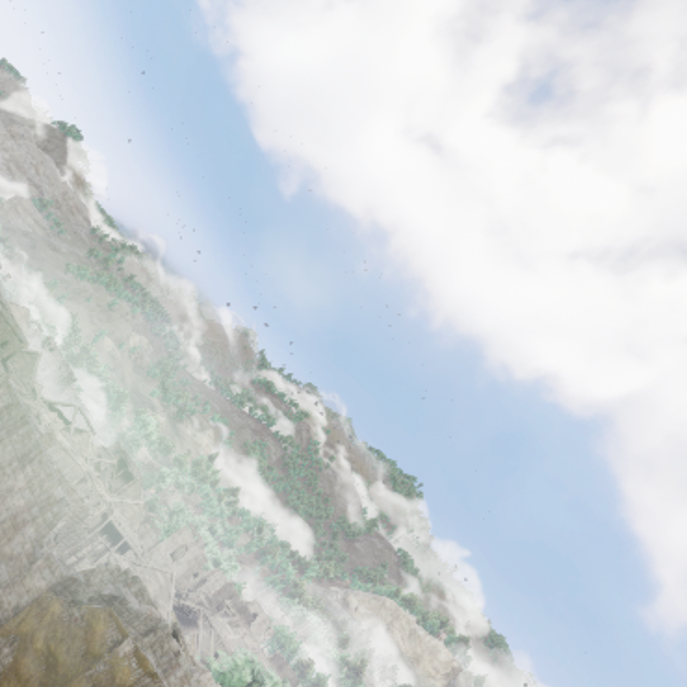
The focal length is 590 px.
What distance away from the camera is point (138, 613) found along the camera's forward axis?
2775cm

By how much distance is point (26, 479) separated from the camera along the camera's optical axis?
25.0 meters

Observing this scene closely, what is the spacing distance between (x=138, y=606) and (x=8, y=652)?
7.83 m

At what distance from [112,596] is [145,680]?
6371 mm

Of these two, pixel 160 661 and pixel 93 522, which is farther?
pixel 93 522

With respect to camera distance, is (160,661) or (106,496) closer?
(160,661)

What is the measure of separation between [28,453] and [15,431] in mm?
1681

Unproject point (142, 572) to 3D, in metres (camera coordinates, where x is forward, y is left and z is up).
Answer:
(56.61, 20.08, -22.20)

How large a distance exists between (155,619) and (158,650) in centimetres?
193

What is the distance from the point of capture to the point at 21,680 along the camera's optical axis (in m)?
19.8

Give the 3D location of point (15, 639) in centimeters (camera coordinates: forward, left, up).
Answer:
(2077, 1218, -1087)

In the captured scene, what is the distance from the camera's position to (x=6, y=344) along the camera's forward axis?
5136 centimetres

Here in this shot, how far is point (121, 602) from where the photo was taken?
25.9 metres

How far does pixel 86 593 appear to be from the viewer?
79.7ft

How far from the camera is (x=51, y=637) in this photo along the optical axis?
2068 cm

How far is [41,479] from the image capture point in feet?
81.9

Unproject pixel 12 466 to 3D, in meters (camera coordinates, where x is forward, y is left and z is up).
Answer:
(25.42, 15.34, -5.67)

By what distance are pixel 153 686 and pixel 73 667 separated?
3.00 m

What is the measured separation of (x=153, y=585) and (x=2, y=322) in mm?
28462

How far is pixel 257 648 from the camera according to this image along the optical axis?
7162 cm
